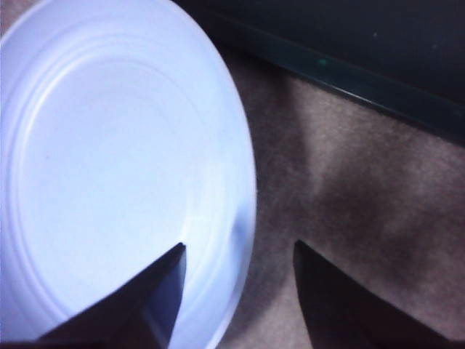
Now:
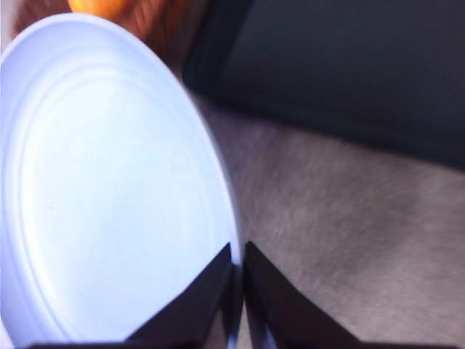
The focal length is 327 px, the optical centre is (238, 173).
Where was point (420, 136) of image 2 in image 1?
out of view
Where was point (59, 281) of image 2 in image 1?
out of view
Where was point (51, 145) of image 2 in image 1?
out of view
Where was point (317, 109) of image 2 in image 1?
[346, 51]
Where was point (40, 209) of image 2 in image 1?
out of view
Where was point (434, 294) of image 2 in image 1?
out of view
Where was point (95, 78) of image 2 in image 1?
out of view
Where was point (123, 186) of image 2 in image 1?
out of view
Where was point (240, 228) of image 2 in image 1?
moved
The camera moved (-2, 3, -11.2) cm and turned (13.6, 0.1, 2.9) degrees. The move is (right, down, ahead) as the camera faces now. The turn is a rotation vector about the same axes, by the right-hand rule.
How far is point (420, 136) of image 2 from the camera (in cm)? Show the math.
Same point in image 1: out of view, so can't triangulate
Estimated depth ~ 20.8 cm
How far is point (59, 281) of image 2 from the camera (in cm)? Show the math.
Same point in image 1: out of view, so can't triangulate
Estimated depth ~ 19.5 cm
